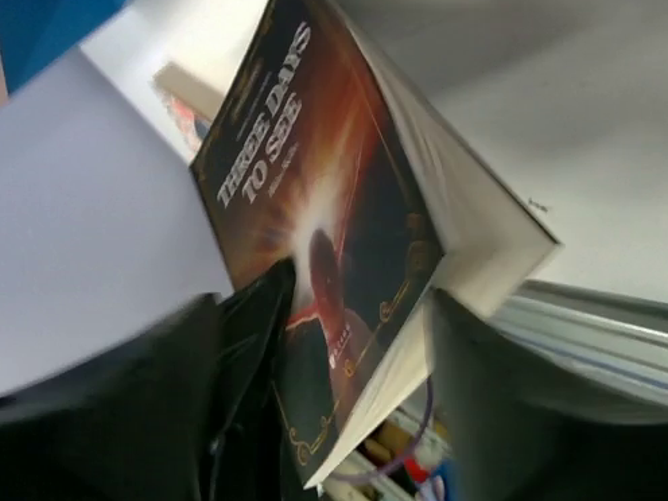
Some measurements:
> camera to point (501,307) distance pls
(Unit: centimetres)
42.7 centimetres.
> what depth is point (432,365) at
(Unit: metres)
0.128 metres.
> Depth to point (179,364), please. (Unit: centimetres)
10.4 centimetres.
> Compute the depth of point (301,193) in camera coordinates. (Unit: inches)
9.1 inches.
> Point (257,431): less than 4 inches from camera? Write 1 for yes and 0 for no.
0
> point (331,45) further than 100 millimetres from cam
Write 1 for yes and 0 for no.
1
